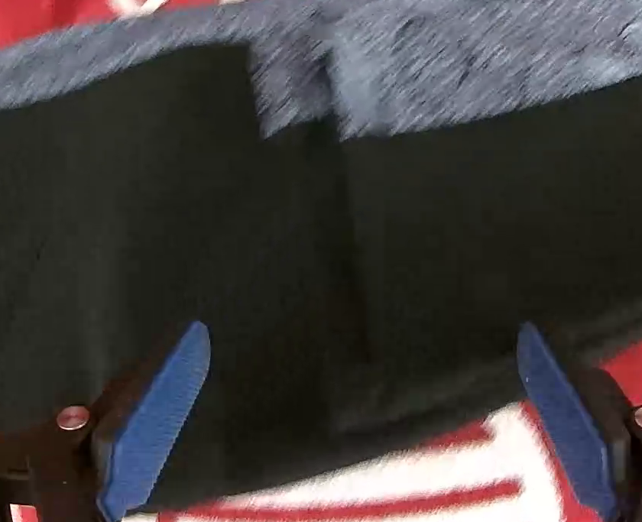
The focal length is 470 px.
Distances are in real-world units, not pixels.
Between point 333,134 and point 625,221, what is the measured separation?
123 millimetres

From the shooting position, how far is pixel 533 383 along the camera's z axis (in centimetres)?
10.5

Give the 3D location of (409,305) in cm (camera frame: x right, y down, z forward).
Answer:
(3.0, 1.6, 16.2)

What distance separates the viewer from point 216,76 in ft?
0.620

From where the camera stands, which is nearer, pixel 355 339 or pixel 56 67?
pixel 355 339

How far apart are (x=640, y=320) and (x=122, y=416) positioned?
0.177m

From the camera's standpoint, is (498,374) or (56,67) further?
(56,67)

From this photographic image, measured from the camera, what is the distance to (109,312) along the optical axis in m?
0.174

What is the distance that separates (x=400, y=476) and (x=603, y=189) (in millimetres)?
136

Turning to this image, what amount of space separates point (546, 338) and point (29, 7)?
0.318m

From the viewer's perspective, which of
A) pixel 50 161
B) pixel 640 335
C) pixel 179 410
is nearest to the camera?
pixel 179 410

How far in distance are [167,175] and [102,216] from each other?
0.034 metres

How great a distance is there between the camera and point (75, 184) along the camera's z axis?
7.37 inches

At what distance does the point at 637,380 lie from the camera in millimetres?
159

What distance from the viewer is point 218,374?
16.5 cm

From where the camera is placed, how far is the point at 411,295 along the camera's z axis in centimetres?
16.2

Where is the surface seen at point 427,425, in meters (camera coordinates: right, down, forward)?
(0.036, 0.059, 0.157)

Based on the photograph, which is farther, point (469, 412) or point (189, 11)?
point (189, 11)

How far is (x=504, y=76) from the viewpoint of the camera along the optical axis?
0.569 feet

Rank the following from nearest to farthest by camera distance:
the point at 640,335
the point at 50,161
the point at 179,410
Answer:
the point at 179,410
the point at 640,335
the point at 50,161

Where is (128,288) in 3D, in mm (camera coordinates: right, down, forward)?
(-75, 12, 175)

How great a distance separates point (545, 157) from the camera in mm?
167

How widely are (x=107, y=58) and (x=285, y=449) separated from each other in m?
0.189
